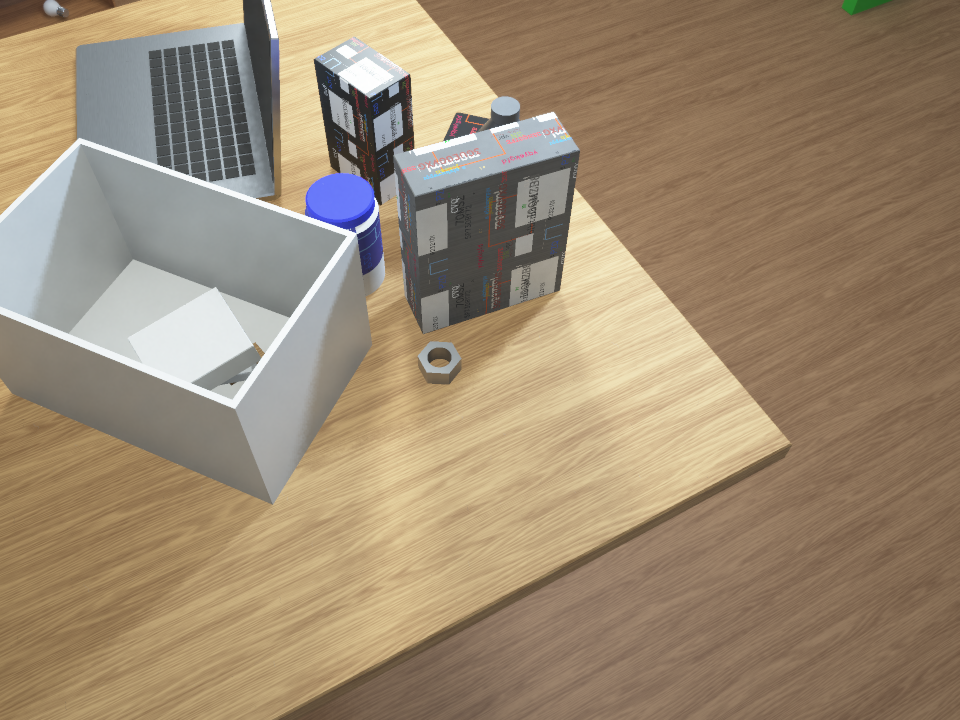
Of the laptop @ (190,101) and the nut @ (439,353), the one nearer the lens is the nut.
The camera's distance to the surface at (76,85) is greater than its distance to the box @ (365,113) by 19.9 cm.
Between the surface at (535,249) and the surface at (824,351), the one more in the foreground is the surface at (535,249).
